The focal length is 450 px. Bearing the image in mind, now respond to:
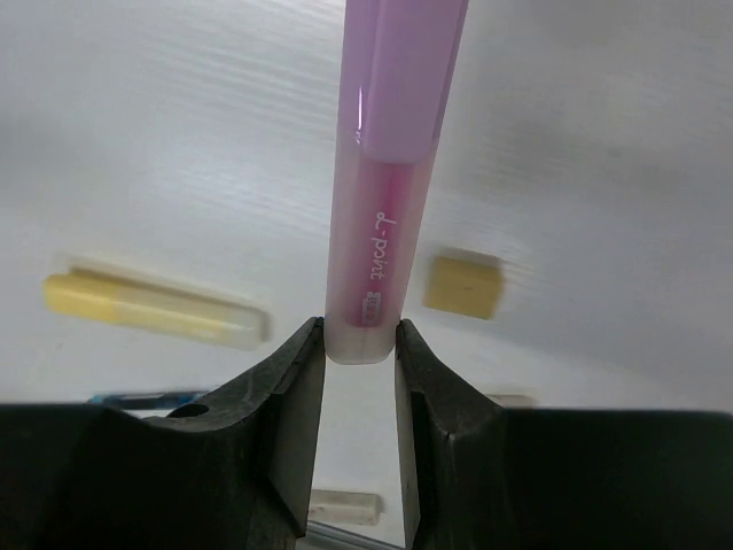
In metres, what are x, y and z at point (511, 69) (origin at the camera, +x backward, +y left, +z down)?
(-0.163, -0.053, -0.076)

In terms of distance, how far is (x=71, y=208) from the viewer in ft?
0.757

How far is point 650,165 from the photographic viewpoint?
17.1 centimetres

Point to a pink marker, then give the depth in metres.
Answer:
[384, 171], 0.099 metres

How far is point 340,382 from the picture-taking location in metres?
0.262

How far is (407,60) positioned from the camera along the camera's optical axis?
3.28 inches

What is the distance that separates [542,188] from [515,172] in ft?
0.043

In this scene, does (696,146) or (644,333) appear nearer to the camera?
(696,146)

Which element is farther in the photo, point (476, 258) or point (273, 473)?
point (476, 258)

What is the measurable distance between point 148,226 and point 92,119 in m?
0.054

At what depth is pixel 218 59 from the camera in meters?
0.180

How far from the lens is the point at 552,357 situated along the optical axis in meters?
0.226

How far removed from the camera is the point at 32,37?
188 mm

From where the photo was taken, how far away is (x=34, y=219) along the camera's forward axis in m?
0.239

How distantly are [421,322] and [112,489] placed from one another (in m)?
0.198

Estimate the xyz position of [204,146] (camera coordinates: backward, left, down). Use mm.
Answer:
(-200, 72, -57)

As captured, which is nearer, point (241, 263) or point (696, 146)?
point (696, 146)

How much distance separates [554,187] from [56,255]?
258mm
